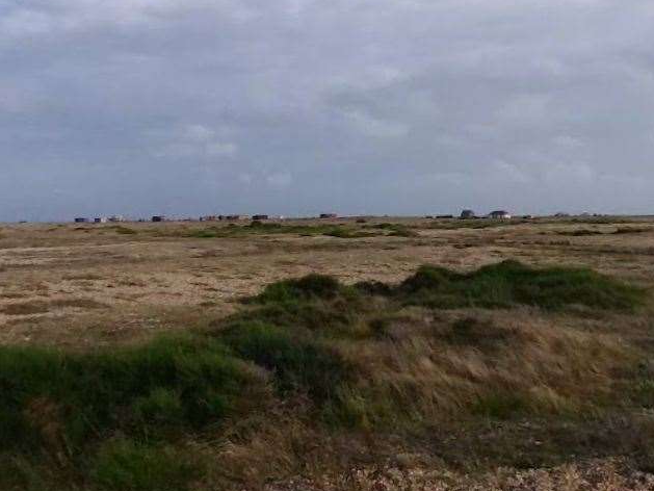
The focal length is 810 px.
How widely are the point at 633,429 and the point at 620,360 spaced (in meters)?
3.67

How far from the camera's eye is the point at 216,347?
1116 centimetres

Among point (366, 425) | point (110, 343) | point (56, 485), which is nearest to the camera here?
point (56, 485)

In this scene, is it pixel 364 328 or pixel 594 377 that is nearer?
pixel 594 377

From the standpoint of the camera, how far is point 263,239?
206ft

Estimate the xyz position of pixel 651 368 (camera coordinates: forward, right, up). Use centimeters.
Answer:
(1211, 459, -177)

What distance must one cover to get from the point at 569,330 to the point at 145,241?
5216 cm

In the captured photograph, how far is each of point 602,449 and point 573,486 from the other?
120cm

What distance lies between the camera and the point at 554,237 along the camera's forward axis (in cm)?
6184

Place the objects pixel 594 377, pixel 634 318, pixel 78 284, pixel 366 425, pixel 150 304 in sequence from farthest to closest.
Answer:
pixel 78 284, pixel 150 304, pixel 634 318, pixel 594 377, pixel 366 425

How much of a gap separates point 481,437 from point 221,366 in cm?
319

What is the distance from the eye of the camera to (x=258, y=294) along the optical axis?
22.9 m

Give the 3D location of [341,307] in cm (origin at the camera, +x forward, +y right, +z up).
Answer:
(1803, 28, -138)

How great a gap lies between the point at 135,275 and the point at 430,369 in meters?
21.9

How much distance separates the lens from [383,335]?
13884mm

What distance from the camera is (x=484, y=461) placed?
8.13m

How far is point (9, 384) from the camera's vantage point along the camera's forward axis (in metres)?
9.59

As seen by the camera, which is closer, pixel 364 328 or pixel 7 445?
pixel 7 445

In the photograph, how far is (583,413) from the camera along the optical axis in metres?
9.76

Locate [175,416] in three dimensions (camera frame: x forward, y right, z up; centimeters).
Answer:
(894, -171, -192)

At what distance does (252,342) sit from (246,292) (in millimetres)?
13275

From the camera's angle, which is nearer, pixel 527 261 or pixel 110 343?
pixel 110 343

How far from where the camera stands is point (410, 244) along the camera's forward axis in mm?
54447
